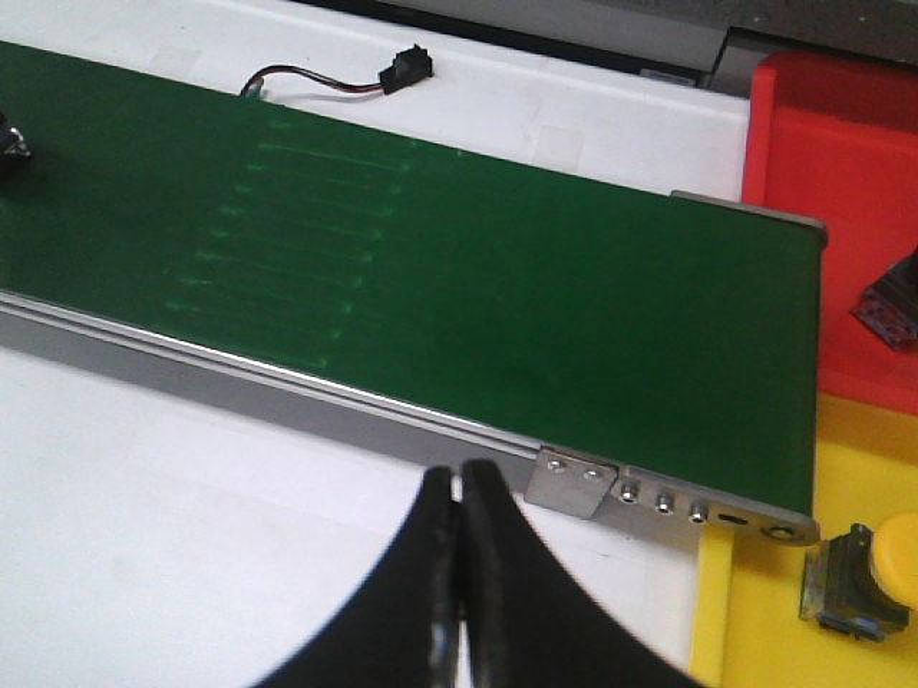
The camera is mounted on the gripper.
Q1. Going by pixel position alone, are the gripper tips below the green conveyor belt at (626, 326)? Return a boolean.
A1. true

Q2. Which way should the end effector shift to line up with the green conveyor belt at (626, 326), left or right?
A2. right

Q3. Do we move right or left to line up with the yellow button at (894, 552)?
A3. right

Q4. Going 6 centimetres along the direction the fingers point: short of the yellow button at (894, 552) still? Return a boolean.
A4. true

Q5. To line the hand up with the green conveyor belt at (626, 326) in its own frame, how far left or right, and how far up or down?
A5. right by 7 centimetres and down by 4 centimetres

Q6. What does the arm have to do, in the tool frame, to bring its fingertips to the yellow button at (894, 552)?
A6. right by 16 centimetres, down by 10 centimetres and forward by 12 centimetres

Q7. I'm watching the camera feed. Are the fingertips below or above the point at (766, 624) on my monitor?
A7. above

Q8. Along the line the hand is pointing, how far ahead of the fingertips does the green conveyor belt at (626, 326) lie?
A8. 21 centimetres

